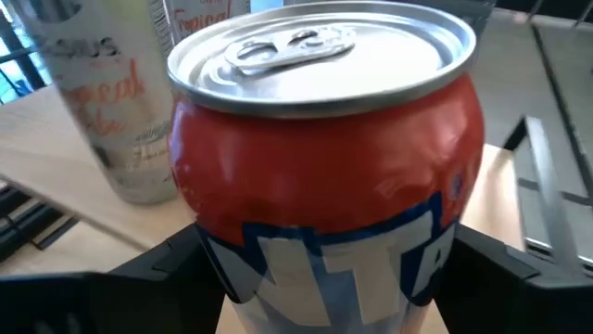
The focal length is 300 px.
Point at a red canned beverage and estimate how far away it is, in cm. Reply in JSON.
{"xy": [326, 140], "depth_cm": 5.1}
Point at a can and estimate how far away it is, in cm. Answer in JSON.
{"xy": [102, 38], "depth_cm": 11.4}
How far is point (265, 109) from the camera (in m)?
0.050
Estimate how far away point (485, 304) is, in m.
0.069
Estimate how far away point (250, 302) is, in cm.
7.1
